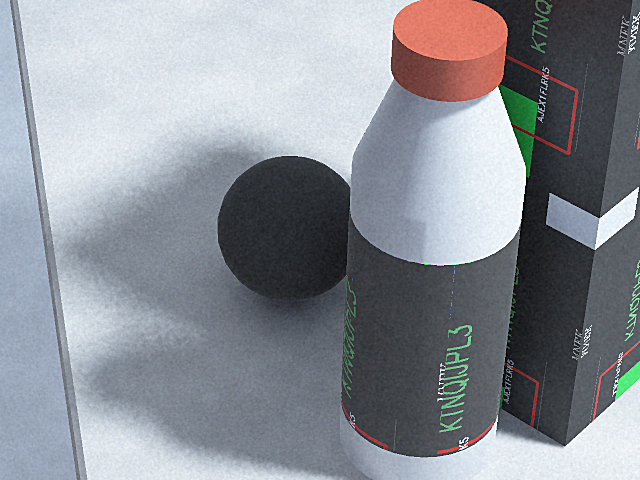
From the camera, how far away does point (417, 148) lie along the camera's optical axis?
51.5 centimetres

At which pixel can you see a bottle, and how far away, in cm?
[432,251], 52.7 cm

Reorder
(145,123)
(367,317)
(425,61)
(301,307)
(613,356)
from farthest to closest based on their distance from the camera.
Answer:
1. (145,123)
2. (301,307)
3. (613,356)
4. (367,317)
5. (425,61)

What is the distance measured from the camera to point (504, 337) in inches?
22.31

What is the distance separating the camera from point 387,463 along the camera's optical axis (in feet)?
1.913

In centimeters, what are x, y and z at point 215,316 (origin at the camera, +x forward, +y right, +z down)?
(64.6, -3.5, 2.5)

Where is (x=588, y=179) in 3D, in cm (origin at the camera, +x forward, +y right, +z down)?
(54.0, 7.4, -1.7)

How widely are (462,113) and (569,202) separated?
5.5 centimetres

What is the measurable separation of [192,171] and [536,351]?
0.171m

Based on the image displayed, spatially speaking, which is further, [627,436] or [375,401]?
[627,436]

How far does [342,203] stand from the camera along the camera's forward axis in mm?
629

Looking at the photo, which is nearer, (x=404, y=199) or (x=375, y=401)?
(x=404, y=199)

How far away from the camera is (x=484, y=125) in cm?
51.5

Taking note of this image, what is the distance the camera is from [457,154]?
51.4cm

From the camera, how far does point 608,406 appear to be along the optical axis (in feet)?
2.022

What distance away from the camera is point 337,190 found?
0.630m

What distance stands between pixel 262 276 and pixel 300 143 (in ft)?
0.342

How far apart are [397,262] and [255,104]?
21.8 cm
